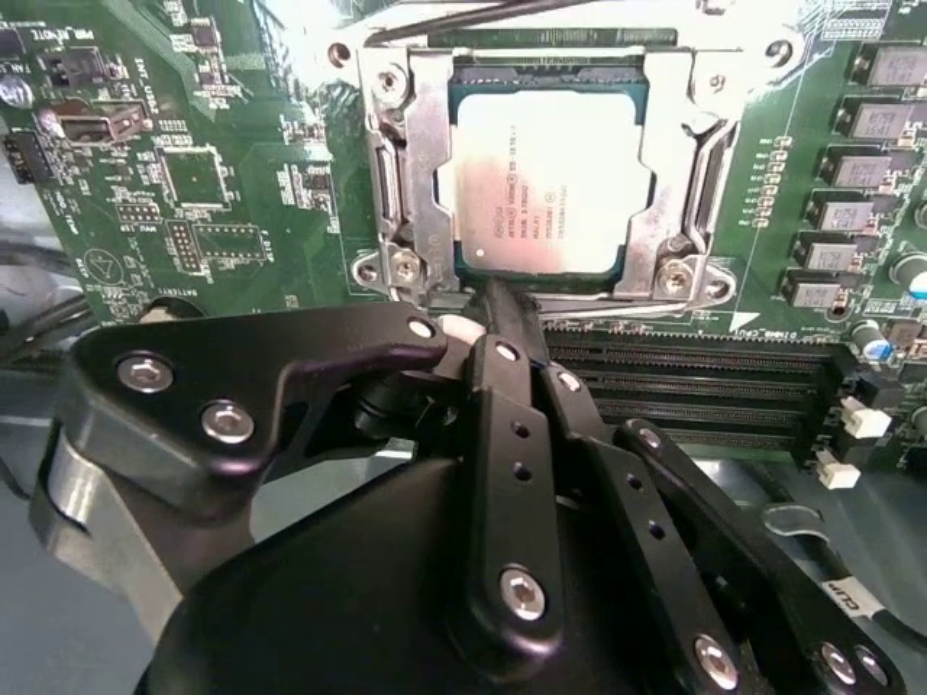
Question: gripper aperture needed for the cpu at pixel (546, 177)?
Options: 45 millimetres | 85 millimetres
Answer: 45 millimetres

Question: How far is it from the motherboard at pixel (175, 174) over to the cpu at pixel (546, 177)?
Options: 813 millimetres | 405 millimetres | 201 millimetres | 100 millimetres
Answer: 100 millimetres

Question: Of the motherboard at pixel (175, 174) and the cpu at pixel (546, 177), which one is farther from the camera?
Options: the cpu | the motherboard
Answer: the motherboard

